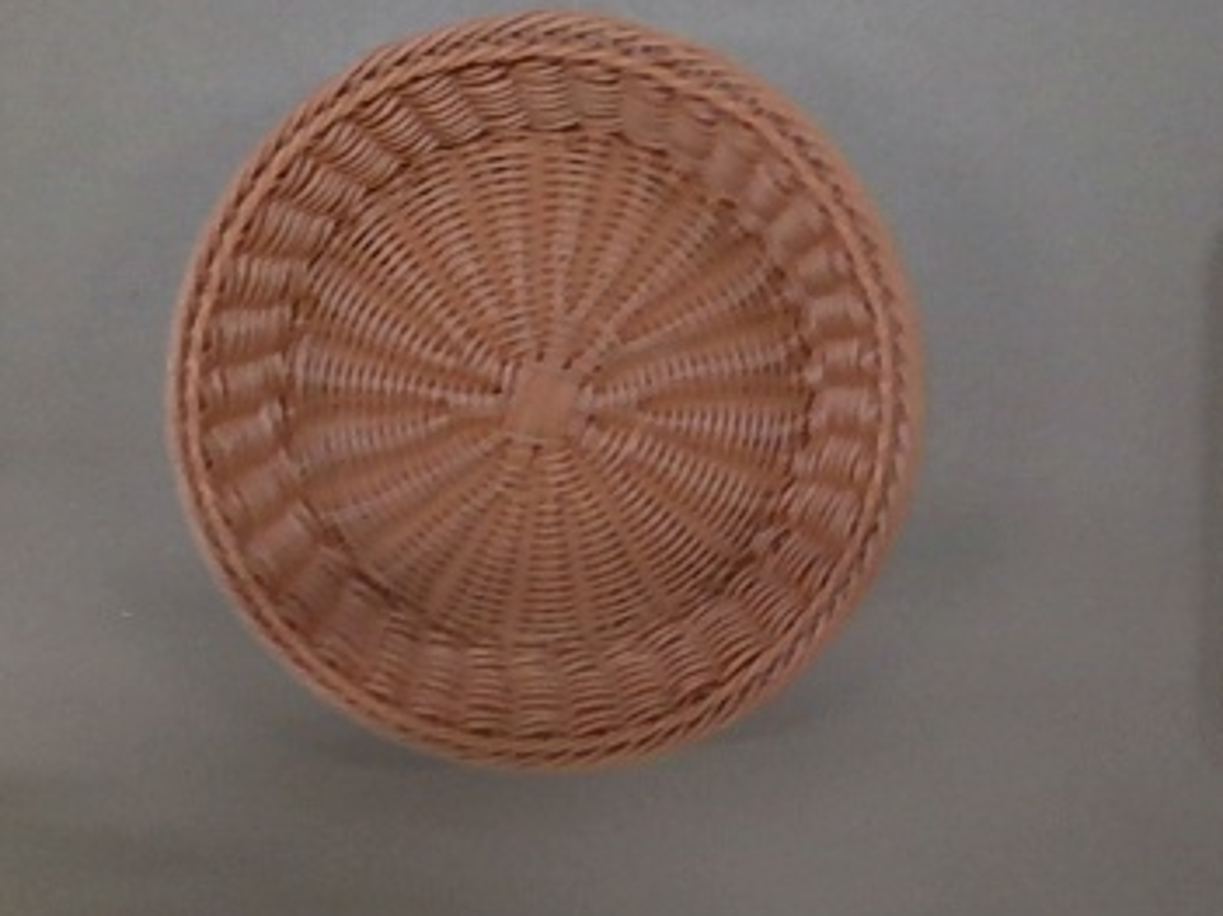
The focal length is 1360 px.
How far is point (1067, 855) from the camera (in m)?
0.63
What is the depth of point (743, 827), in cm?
62.5
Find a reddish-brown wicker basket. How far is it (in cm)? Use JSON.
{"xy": [548, 391], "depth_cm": 56.1}
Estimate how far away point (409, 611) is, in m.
0.58
